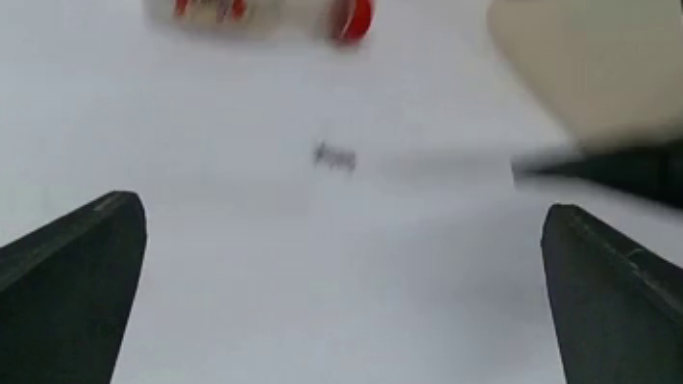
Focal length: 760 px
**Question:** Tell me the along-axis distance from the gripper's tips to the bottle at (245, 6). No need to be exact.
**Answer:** The bottle at (245, 6) is 28 centimetres ahead.

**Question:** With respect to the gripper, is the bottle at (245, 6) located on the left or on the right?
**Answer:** Confirmed: left.

